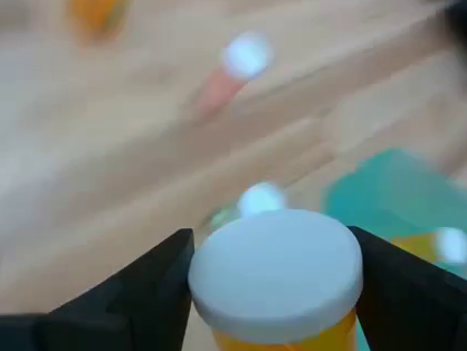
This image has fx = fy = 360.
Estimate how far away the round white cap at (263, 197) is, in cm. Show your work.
Physical size ~ 2.8 cm
Opposite edges: (238, 203), (283, 193)
Size in pixels = sqrt((283 - 238)**2 + (203 - 193)**2) = 46 px
Distance from the camera = focal length * physical size / size in pixels = 360 * 2.8 / 46 = 21.9 cm
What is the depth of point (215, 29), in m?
0.300
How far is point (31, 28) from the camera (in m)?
0.237
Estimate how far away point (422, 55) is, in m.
0.418
